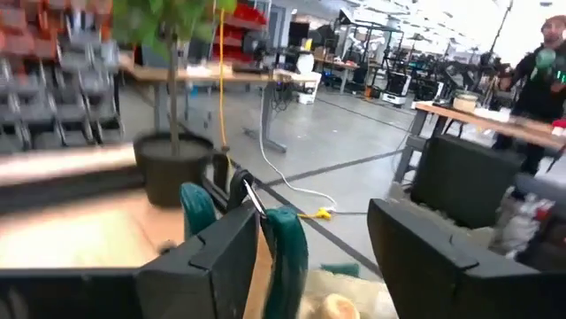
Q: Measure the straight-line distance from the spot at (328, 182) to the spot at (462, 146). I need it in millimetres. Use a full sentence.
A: The estimated distance from the spot at (462, 146) to the spot at (328, 182) is 1113 mm.
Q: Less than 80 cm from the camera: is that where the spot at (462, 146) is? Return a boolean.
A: False
